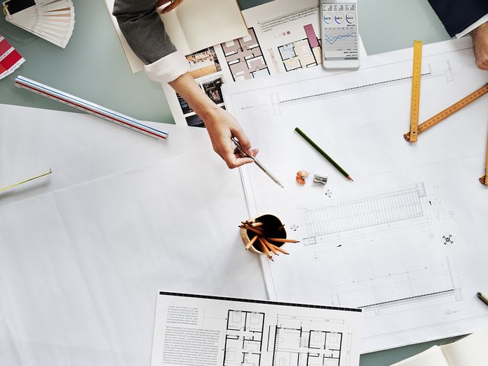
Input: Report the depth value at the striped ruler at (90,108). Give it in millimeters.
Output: ~1363 mm
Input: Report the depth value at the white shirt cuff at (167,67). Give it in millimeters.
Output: ~1323 mm
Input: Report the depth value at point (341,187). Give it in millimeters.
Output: ~1371 mm
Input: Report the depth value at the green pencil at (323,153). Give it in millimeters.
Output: ~1364 mm
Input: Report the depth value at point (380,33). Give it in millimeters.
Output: ~1398 mm
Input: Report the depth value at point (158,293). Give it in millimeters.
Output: ~1363 mm
